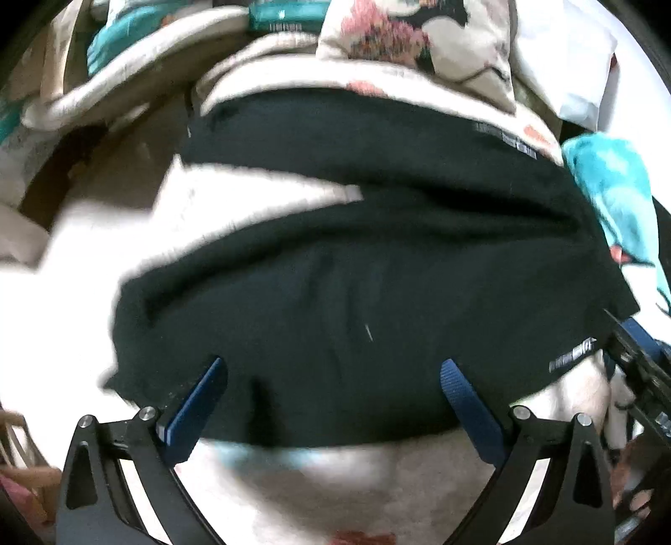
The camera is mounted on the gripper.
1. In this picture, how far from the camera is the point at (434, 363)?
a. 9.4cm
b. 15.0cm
b
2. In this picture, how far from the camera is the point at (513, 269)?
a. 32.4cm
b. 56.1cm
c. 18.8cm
c
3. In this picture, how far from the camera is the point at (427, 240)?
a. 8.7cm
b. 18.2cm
b
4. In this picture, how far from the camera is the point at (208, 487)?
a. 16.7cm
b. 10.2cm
b
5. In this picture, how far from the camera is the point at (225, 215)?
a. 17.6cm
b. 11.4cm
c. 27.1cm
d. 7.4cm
a
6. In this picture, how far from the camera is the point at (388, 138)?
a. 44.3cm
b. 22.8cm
b
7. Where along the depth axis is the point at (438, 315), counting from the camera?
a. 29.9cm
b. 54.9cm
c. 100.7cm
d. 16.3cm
d
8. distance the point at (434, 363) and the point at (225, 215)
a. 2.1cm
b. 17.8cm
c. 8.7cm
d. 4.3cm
b
